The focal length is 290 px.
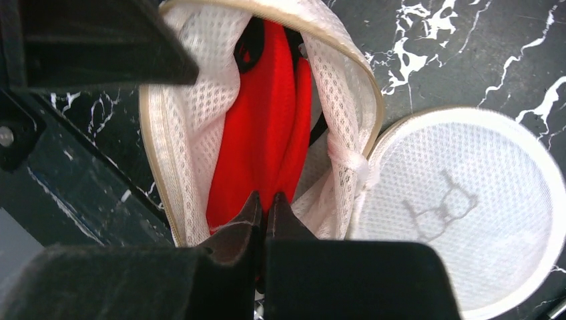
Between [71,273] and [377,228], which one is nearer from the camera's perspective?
[71,273]

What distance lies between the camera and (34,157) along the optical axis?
0.988ft

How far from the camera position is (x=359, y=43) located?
0.749ft

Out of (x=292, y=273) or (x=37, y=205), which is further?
(x=37, y=205)

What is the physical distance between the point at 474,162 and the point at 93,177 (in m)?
0.347

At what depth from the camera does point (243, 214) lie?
0.107m

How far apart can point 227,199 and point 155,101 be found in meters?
0.071

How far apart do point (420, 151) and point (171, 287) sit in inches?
9.08

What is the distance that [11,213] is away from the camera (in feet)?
1.026

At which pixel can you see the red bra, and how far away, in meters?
(267, 133), 0.143 meters

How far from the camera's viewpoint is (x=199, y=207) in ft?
0.560

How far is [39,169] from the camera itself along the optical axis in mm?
301

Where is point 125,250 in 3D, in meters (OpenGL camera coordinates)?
(-0.018, -0.010, -0.033)

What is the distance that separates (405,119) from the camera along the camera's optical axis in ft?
0.746

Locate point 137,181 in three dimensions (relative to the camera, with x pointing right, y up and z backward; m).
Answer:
(-0.140, -0.018, -0.277)

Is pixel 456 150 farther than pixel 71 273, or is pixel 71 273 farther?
pixel 456 150

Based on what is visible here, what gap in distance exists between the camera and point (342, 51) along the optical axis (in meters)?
0.141

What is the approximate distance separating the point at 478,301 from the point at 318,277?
0.270 m
